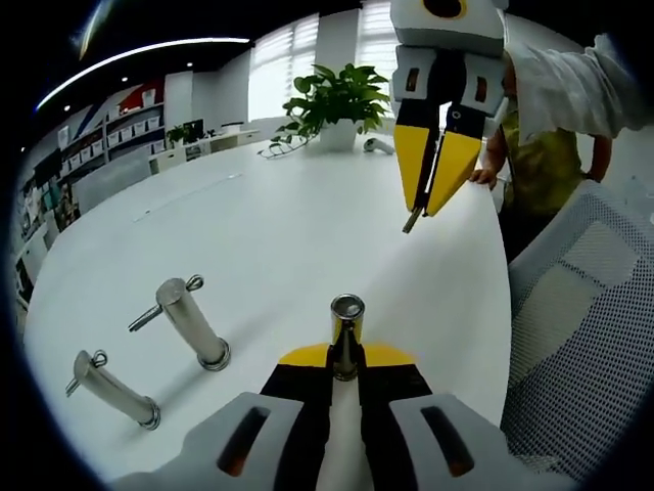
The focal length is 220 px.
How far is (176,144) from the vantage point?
2091 millimetres

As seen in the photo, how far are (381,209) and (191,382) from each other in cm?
31.0

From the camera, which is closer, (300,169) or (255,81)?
(300,169)

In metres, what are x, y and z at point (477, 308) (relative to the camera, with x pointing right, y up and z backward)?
(0.118, -0.052, -0.157)

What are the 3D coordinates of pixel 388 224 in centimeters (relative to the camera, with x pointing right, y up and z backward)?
(6.0, 3.2, -27.5)

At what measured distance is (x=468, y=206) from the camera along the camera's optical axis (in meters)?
0.362

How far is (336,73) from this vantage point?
2.032m

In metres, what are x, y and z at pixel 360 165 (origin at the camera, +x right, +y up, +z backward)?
(0.048, 0.231, -0.564)

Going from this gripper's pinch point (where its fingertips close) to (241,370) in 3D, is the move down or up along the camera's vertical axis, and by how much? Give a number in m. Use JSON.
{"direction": "down", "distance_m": 0.019}

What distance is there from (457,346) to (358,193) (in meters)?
0.296

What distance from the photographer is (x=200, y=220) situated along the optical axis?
0.896 feet

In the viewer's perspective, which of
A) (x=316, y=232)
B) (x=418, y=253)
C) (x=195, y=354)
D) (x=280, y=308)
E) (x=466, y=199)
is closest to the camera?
(x=195, y=354)

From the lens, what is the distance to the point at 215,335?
0.109 m

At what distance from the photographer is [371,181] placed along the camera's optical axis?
1.428 ft

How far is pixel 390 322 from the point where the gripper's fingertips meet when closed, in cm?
4.7

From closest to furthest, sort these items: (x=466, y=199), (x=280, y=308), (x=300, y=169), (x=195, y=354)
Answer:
(x=195, y=354), (x=280, y=308), (x=466, y=199), (x=300, y=169)

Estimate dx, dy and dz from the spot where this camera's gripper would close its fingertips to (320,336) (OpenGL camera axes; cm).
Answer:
(-1.9, -0.1, -2.3)

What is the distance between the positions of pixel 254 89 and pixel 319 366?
4.333m

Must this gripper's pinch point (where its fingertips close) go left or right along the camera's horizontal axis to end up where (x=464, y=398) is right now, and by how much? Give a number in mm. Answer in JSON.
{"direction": "right", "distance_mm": 73}

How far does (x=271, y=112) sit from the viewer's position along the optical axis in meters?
2.921

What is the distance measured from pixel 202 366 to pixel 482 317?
0.715ft

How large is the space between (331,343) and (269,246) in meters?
0.134

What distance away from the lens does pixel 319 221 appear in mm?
276

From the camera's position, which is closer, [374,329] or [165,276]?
[374,329]

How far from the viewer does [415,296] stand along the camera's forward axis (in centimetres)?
17.2

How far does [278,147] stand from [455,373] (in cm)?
87.9

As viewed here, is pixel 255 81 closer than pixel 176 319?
No
